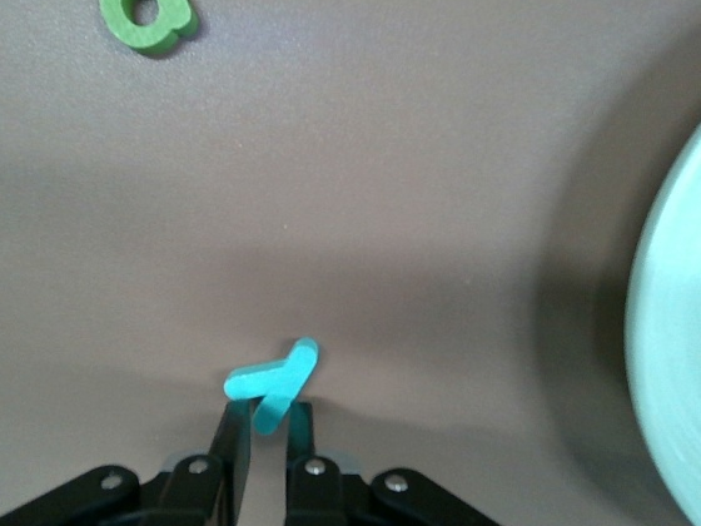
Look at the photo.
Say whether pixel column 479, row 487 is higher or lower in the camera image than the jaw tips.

lower

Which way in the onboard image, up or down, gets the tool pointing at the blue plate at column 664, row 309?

up

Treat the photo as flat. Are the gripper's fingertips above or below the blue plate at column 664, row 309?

below

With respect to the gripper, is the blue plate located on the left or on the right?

right

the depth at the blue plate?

5.0 in

